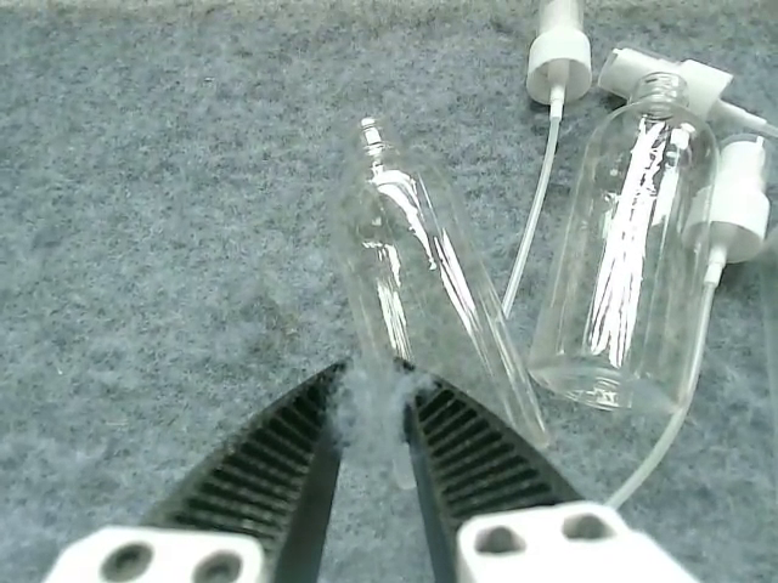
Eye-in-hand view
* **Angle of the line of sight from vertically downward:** 21°
